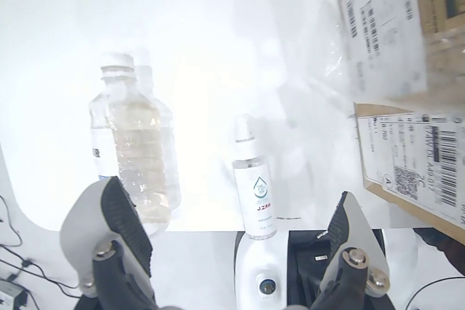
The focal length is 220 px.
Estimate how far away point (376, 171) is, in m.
0.235
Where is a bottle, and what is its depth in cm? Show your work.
Location: (250, 167)
Endpoints: (240, 115), (264, 239)
Apparent size = √((264 − 240)² + (239 − 115)²) = 126 px
True size ≈ 14.0 cm
Distance = focal length × true size ÷ apparent size = 220 × 14.0 ÷ 126 = 24.4 cm
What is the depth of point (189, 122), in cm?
24.9
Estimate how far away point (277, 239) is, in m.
0.627
